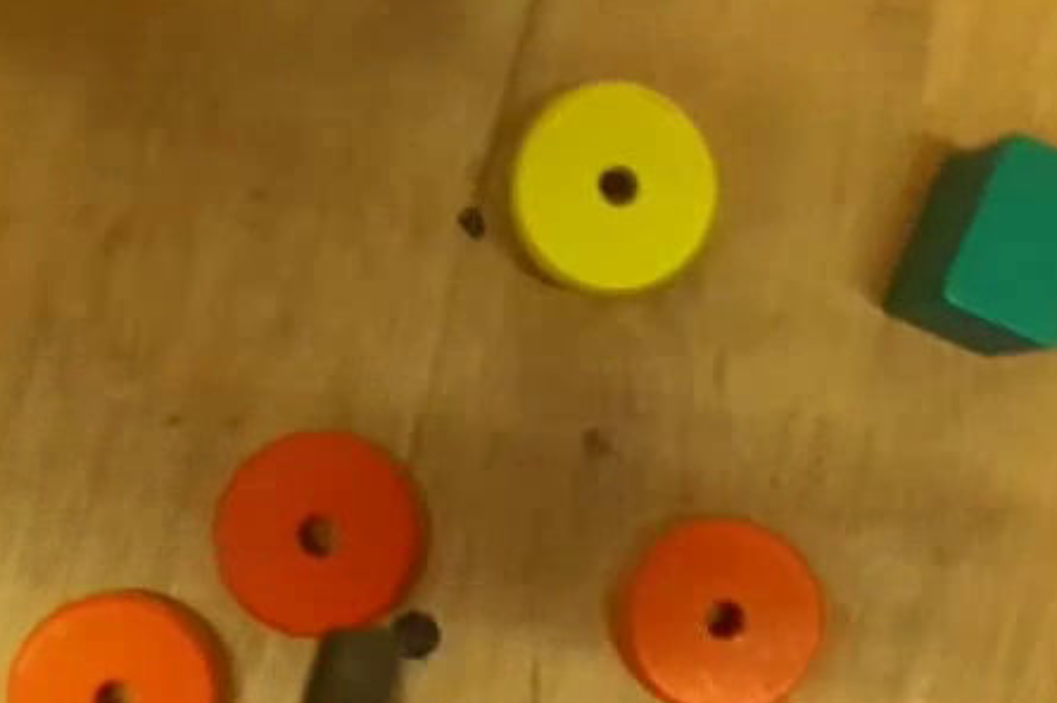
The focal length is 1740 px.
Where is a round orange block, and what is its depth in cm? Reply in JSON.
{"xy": [115, 692], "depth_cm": 30.7}
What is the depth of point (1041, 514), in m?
0.328
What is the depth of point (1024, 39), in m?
0.325
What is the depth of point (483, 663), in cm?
31.9
